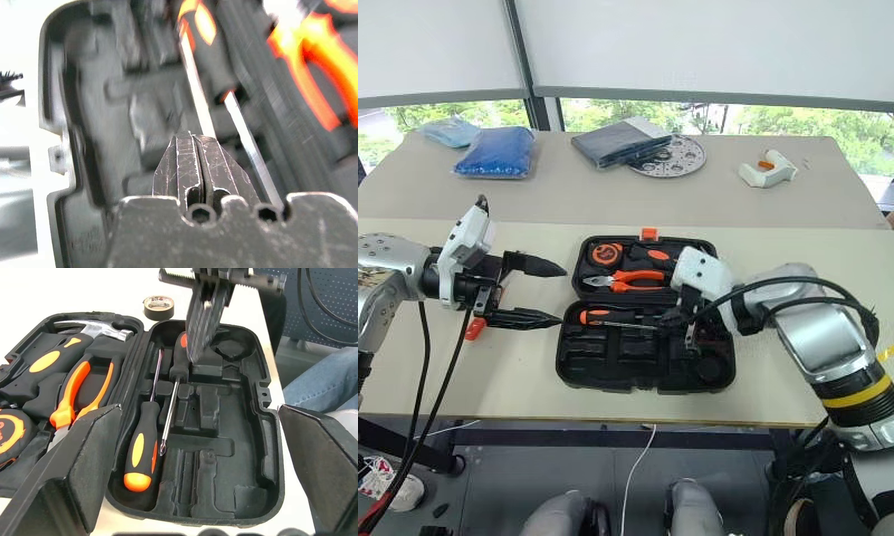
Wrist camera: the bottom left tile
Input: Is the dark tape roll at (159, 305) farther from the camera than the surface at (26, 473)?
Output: yep
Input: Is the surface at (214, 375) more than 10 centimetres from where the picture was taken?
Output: yep
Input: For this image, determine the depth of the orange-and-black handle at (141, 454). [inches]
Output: about 7.7 inches
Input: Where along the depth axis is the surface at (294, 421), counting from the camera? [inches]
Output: about 3.5 inches
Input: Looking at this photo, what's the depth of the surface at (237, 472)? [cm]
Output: about 20.8 centimetres
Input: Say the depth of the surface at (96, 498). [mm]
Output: about 73 millimetres
